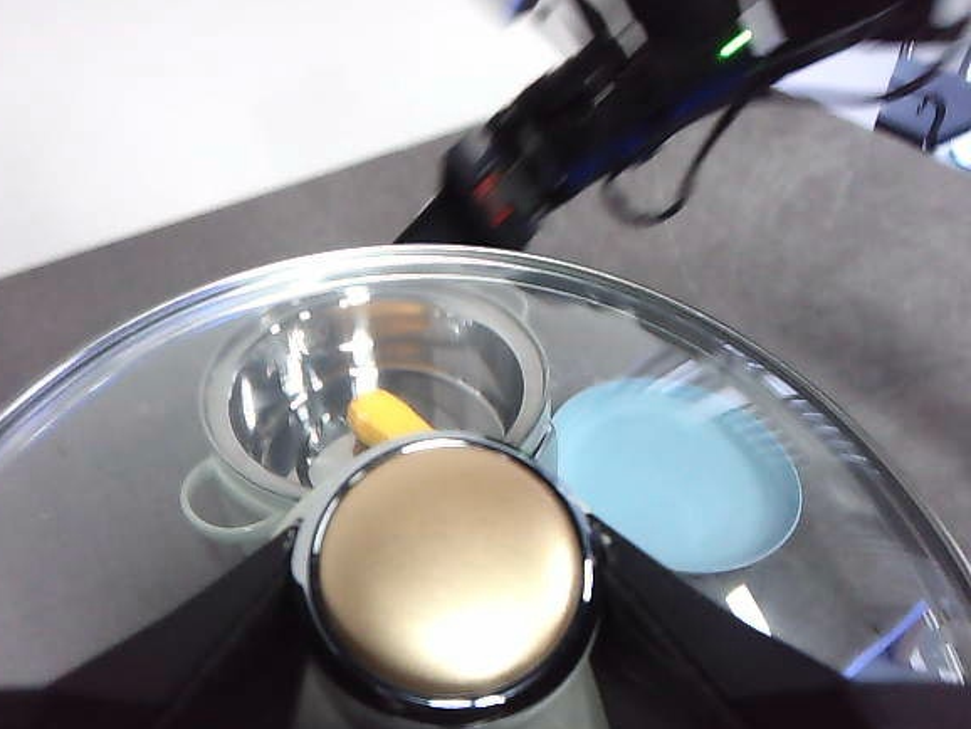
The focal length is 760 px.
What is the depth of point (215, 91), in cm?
84.9
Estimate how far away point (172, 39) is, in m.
0.79
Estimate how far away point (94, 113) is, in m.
0.79
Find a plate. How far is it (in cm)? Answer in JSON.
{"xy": [677, 471], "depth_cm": 61.3}
